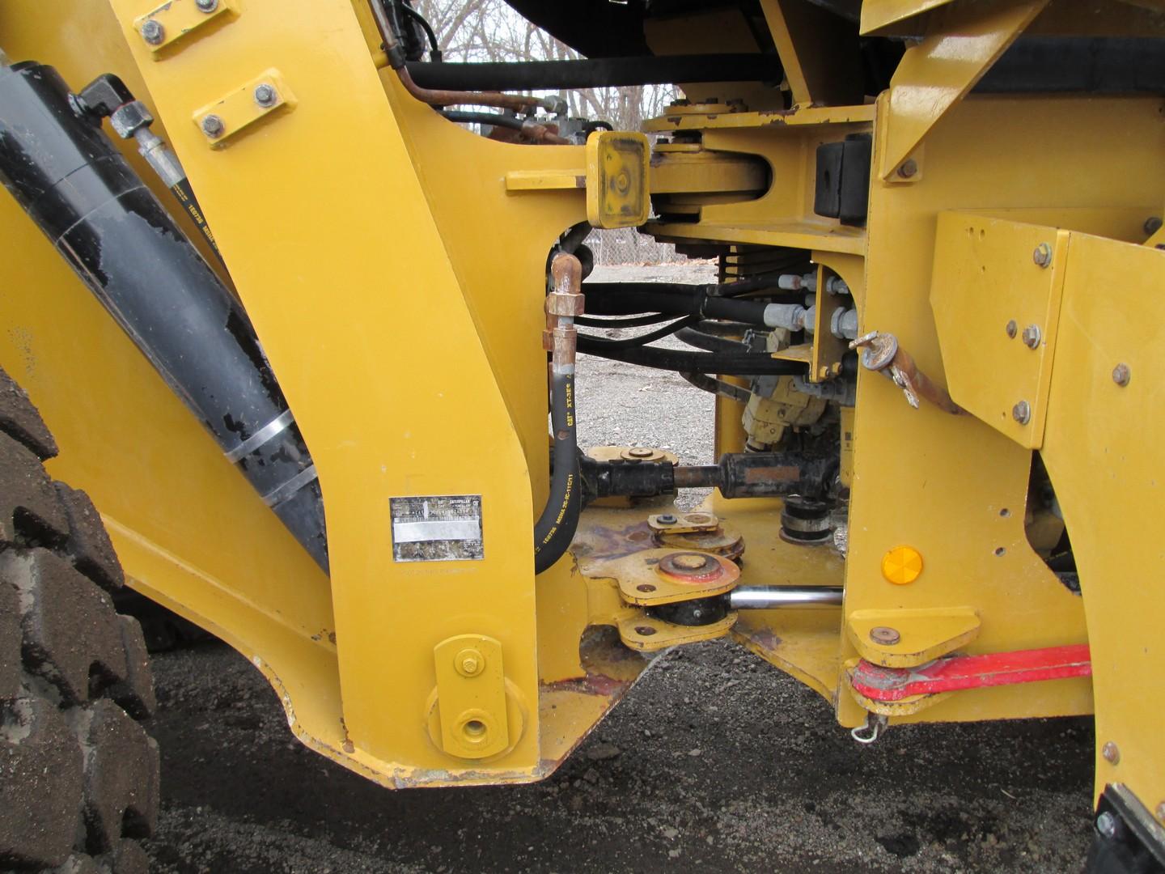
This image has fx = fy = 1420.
Q1. Order the yellow linkage plate at (910,634) and the black rubber hose at (593,71) by distance to the camera: which is closest?
A1. the yellow linkage plate

Q2. What does the yellow linkage plate at (910,634) measure lengthwise? A rough figure will do. Spell it out.
A2. twenty-two centimetres

Q3. From the camera, how far is the serial number plate at (437,528)? A rough figure will do. Spell it out.
A3. two hundred twenty-five centimetres

Q4. Let me know the length of the bolt plate at (987,312). A rough figure will do. Spell it out.
A4. thirty-two centimetres

Q5. In this image, is the black rubber hose at (593,71) narrower than 3 centimetres? Reply YES or NO.
A5. NO

Q6. Now find how far the black rubber hose at (593,71) is from the serial number plate at (437,528). A rough figure will do. Spell it out.
A6. one hundred six centimetres

Q7. how wide would u say the serial number plate at (437,528) is
A rough figure will do. Spell it out.
A7. fourteen centimetres

